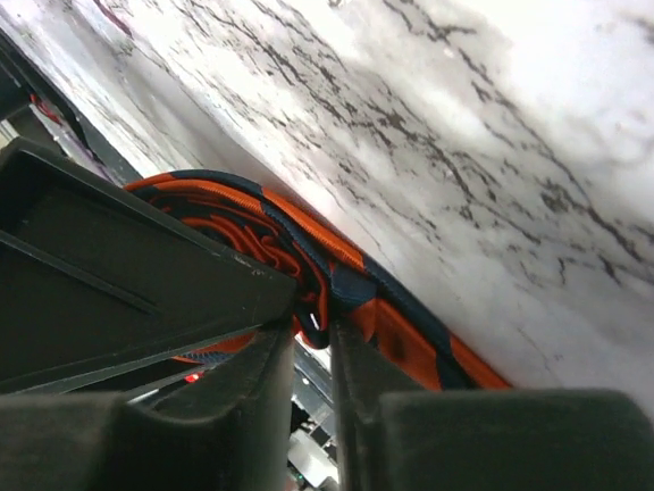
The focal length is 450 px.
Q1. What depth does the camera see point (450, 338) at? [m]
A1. Roughly 0.107m.

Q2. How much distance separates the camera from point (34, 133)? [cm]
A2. Point (34, 133) sits about 49.8cm away.

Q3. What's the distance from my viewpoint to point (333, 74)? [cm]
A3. The depth is 7.4cm.

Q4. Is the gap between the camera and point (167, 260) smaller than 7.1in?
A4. Yes

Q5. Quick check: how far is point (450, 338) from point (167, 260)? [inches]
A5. 3.0in or so.

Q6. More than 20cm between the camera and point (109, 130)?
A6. Yes

